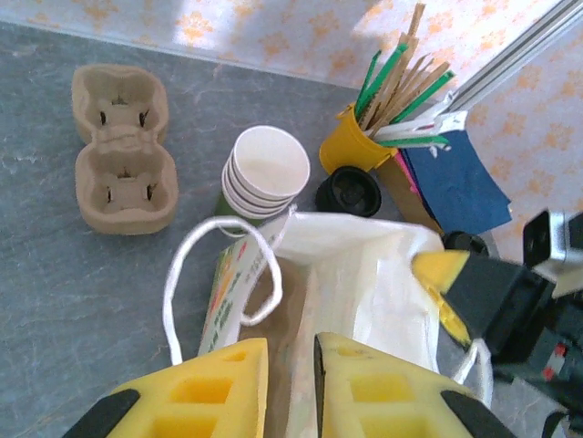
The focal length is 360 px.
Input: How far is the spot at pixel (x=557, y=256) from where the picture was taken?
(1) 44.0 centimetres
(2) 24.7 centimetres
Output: (2) 24.7 centimetres
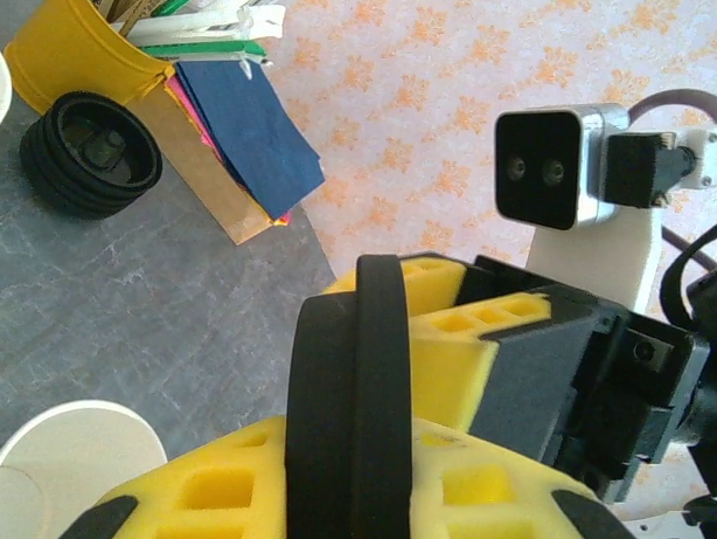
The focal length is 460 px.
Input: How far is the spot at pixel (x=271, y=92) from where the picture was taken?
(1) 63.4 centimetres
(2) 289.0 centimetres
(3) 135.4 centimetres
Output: (1) 63.4 centimetres
